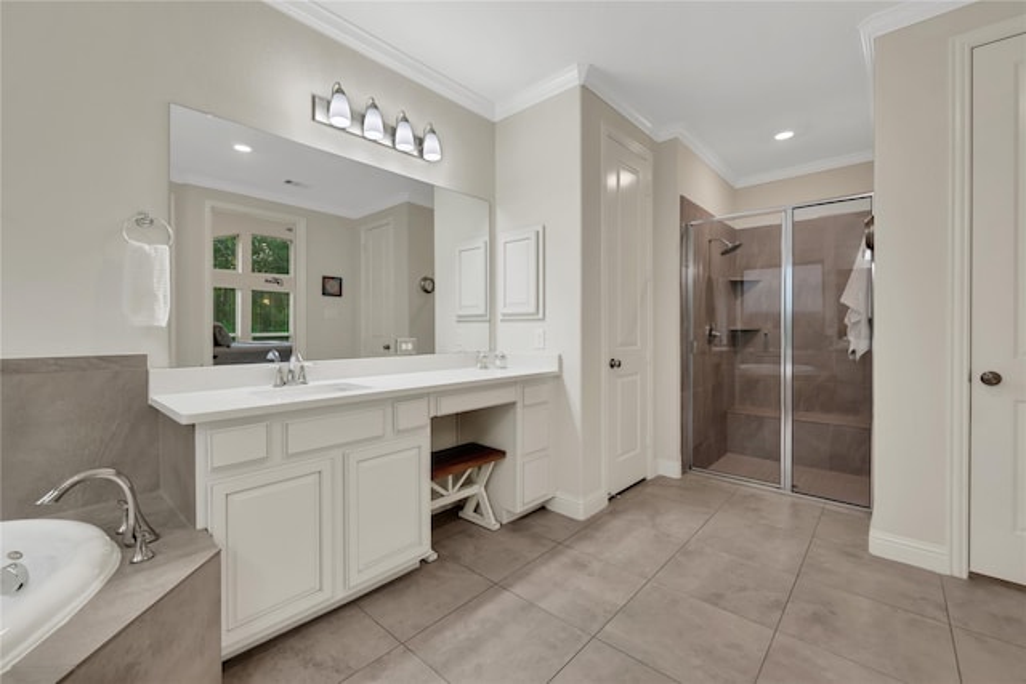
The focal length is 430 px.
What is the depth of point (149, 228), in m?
1.597
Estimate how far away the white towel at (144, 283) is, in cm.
156.1
